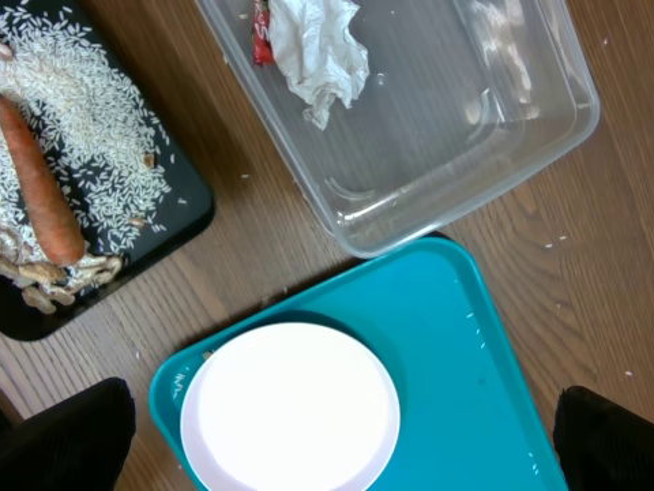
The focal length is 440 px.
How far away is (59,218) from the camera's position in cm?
32.4

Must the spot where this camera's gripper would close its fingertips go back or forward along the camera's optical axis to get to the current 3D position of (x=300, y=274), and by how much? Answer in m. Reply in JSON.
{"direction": "forward", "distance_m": 0.279}

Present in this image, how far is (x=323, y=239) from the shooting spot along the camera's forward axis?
0.372 metres

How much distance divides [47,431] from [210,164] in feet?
0.986

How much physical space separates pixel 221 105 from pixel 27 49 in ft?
0.445

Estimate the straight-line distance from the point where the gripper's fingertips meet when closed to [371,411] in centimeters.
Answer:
31.5

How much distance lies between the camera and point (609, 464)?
0.075 metres

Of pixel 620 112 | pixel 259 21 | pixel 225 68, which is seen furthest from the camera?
pixel 620 112

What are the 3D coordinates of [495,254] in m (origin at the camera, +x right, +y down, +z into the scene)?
(0.151, 0.008, 0.390)

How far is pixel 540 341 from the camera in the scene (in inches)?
16.13

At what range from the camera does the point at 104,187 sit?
0.340 metres

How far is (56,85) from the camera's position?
0.325m

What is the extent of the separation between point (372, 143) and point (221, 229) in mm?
141

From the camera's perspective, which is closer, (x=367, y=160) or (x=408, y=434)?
(x=367, y=160)

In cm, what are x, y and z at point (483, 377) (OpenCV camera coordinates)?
(14.7, 12.4, 40.8)

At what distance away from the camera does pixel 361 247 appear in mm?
359

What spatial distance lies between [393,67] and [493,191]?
0.417 feet

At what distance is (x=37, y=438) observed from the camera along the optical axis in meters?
0.069

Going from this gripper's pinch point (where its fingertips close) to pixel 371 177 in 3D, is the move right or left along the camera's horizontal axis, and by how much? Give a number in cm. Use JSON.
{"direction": "right", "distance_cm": 3.3}

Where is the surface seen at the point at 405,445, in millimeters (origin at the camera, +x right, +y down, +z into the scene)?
(74, 189, 414)

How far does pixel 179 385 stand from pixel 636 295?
0.429m

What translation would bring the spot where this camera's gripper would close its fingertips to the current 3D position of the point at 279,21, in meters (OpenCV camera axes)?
(-0.034, -0.181, 0.196)

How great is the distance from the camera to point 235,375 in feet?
1.214

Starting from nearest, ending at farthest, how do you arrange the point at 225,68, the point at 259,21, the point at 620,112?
1. the point at 259,21
2. the point at 225,68
3. the point at 620,112

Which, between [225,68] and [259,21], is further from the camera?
[225,68]

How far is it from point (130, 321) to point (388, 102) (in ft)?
0.906
